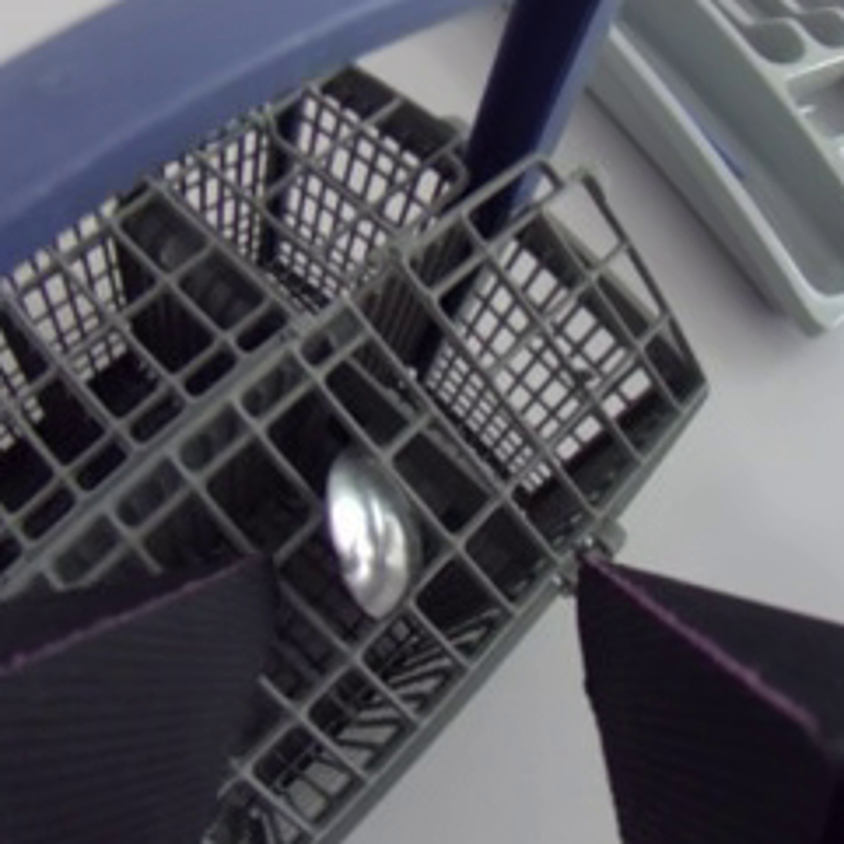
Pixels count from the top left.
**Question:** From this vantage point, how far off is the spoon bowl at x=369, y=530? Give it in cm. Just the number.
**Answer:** 14.0

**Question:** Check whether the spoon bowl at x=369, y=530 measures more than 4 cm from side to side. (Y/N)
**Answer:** N

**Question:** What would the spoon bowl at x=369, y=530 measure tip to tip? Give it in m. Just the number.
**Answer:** 0.031

